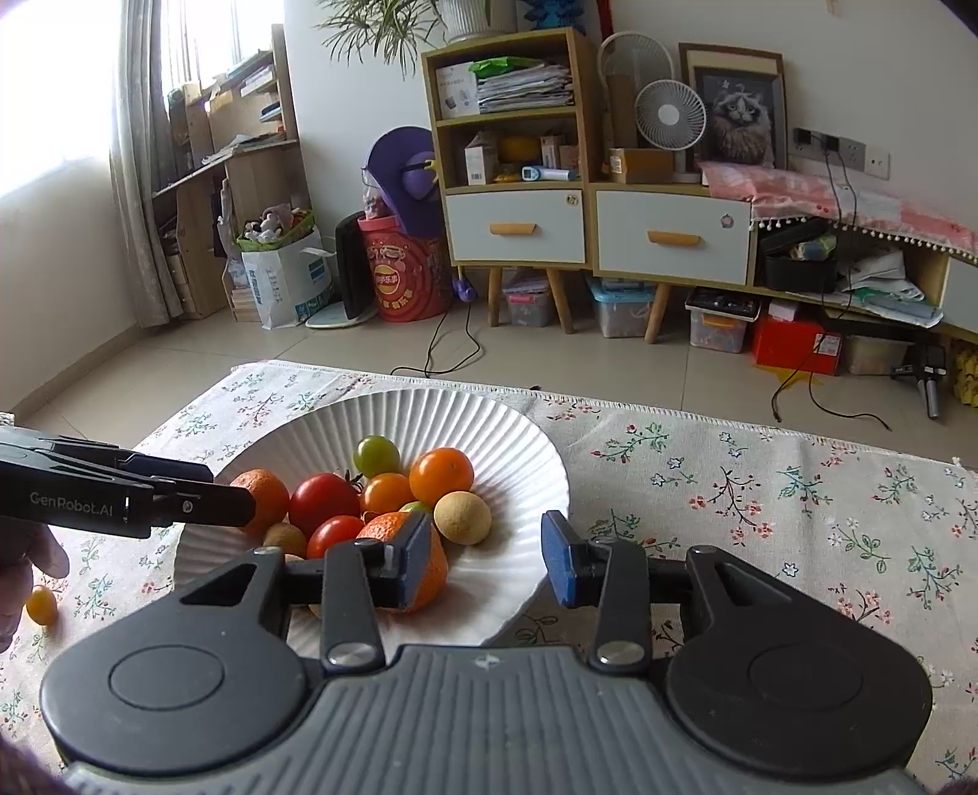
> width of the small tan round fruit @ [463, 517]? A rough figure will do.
~0.03 m
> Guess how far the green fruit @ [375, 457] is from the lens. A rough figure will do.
~0.25 m
